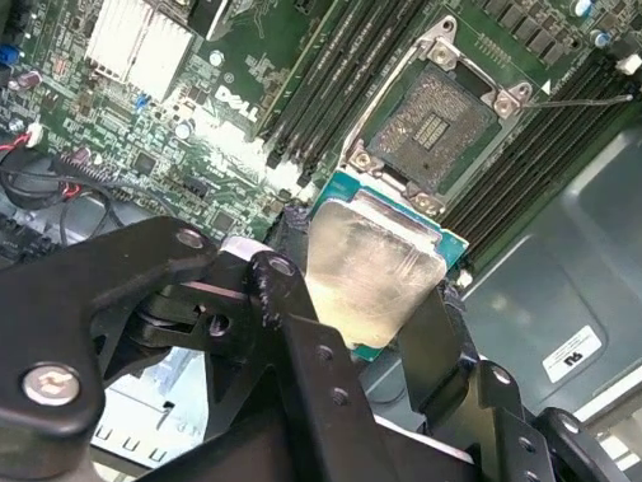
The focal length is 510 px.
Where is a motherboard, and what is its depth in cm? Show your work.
Position in the image: (226, 104)
Opposite edges: (3, 127), (614, 127)
Size in pixels = 614 - 3 = 611 px
Physical size ≈ 35.7 cm
Depth = focal length × physical size / size in pixels = 510 × 35.7 / 611 = 29.8 cm
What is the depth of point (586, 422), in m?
0.215
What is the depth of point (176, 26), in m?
0.258
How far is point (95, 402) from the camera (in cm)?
6.2
